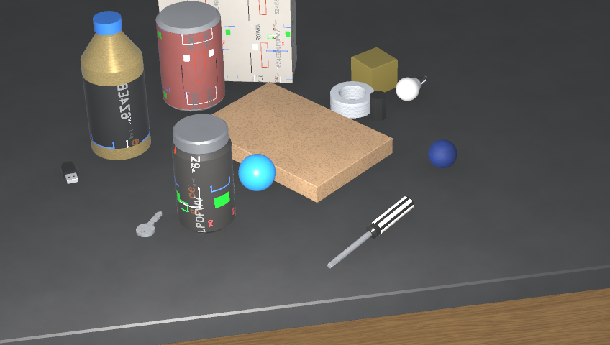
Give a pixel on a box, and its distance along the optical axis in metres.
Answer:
(302, 140), 1.519 metres

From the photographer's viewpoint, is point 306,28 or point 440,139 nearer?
point 440,139

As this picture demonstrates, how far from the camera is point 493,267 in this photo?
1.363 m

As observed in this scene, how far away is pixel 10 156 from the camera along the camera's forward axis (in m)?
1.542

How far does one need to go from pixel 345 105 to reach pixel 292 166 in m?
0.142

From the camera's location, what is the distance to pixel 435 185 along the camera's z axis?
1.479m

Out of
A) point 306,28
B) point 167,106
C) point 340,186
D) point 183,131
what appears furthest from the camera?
point 306,28

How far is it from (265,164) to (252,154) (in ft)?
0.152

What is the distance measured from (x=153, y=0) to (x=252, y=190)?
476 mm

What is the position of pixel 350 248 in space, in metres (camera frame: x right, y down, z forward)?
(0.045, 0.075, 1.375)

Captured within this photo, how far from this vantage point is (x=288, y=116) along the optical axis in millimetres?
1561

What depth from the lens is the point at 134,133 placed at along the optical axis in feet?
4.985

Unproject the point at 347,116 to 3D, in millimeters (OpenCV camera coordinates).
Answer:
(48, -65, 1593)

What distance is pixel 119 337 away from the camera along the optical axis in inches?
51.46

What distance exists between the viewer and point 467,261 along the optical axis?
137.0 centimetres

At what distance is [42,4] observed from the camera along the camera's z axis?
6.042 feet

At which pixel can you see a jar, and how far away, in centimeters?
[203, 173], 136.8 centimeters

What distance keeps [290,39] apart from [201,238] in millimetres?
325

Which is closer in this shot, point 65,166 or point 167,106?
point 65,166
